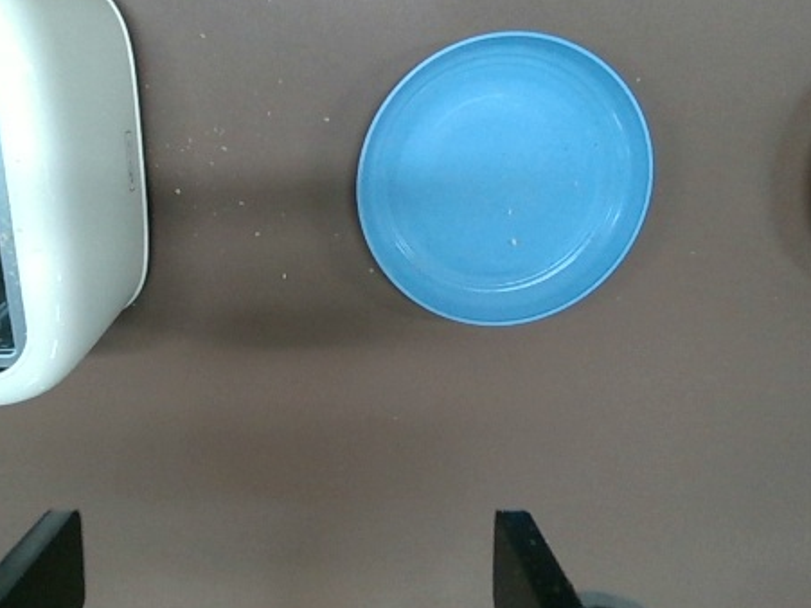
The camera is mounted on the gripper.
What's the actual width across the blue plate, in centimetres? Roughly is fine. Something like 20cm.
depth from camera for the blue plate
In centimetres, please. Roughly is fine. Roughly 48cm.
